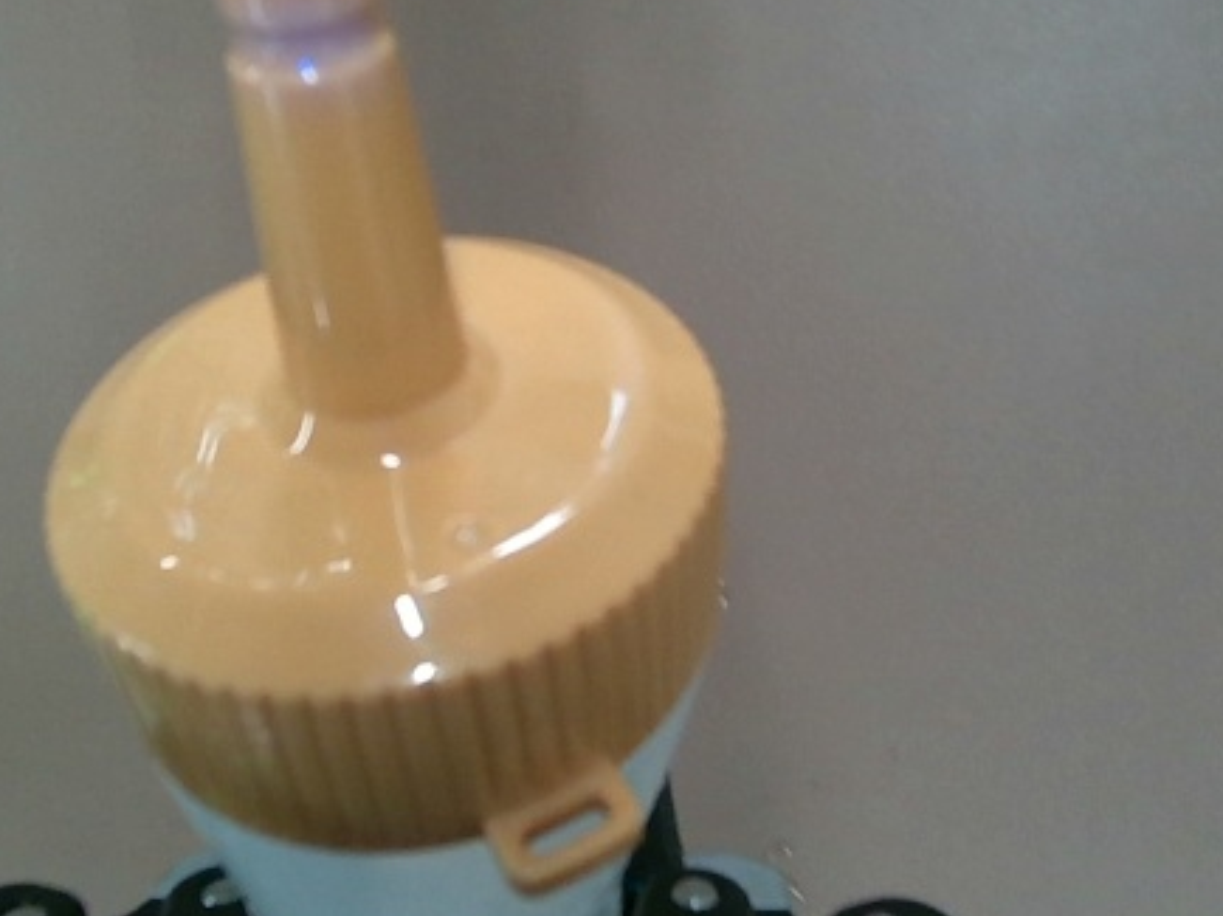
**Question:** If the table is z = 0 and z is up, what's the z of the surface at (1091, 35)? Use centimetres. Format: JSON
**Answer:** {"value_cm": 0.0}

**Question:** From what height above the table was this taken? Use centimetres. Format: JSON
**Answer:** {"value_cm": 36.2}

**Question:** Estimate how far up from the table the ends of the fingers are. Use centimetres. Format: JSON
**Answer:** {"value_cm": 20.8}

